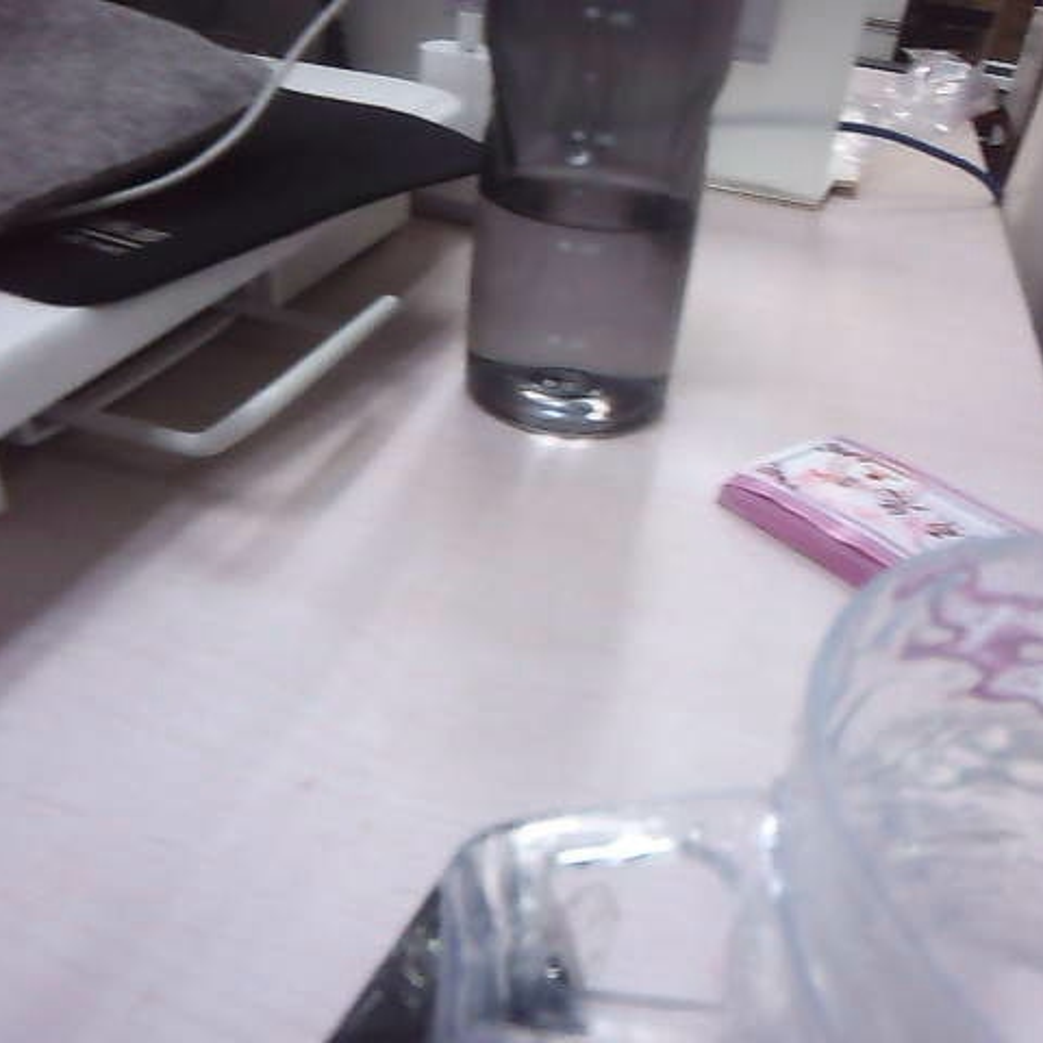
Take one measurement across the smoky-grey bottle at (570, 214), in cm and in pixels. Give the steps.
True size: about 6.4 cm
Edges: (480, 209), (695, 221)
Size in pixels = sqrt((695 - 480)^2 + (221 - 209)^2) = 215 px
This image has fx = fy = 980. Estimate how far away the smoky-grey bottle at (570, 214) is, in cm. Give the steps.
Depth = focal length * true size / size in pixels = 980 * 6.4 / 215 = 29.2 cm
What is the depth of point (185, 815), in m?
0.183
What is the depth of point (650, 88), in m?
0.264
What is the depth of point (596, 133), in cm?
27.0
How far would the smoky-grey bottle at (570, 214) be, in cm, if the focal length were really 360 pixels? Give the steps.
Depth = focal length * true size / size in pixels = 360 * 6.4 / 215 = 10.7 cm
